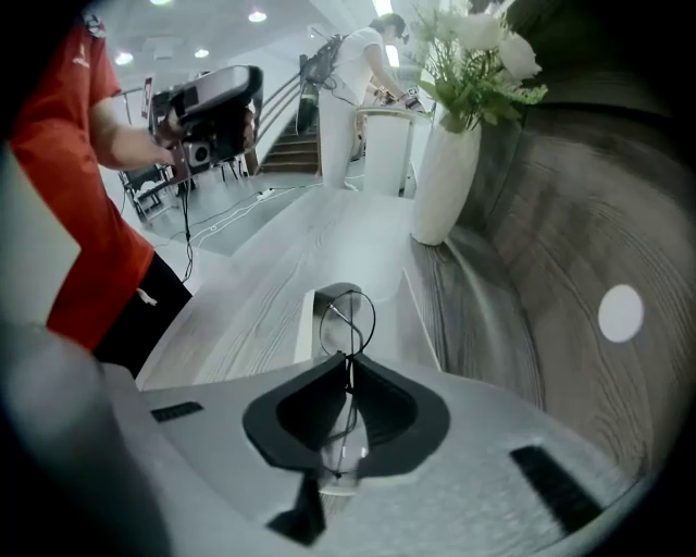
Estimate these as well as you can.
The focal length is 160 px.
the point at column 382, row 355 distance from viewpoint - 15 centimetres
vase position in the image - column 446, row 180
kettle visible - nope
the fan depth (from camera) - not found
